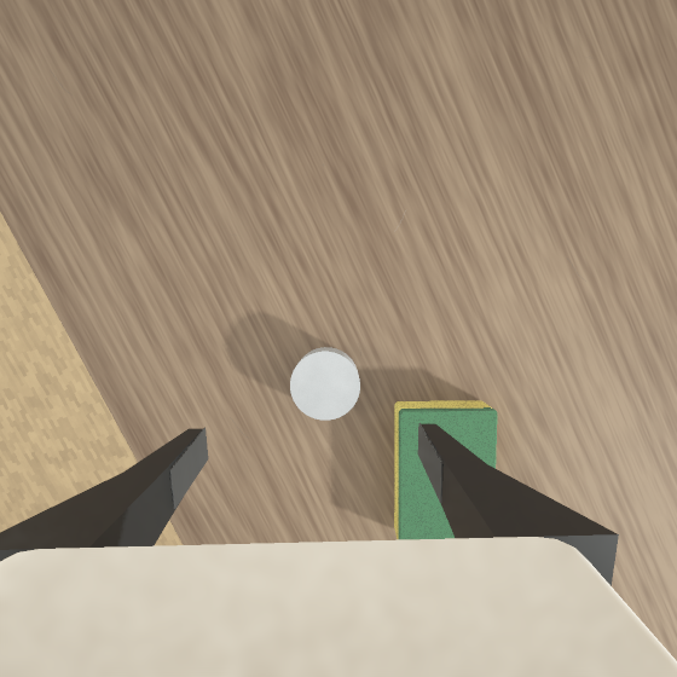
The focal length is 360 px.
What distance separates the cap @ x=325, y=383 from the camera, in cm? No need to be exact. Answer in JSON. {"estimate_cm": 27}
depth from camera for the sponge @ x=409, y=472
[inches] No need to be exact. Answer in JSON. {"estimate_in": 11}
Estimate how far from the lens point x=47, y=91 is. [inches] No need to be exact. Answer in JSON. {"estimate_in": 11}
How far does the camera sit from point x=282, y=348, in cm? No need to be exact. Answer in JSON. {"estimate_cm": 29}
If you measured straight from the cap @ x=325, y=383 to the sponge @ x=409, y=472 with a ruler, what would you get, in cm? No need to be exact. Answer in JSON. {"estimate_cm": 9}
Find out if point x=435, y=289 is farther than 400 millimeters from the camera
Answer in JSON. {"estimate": false}
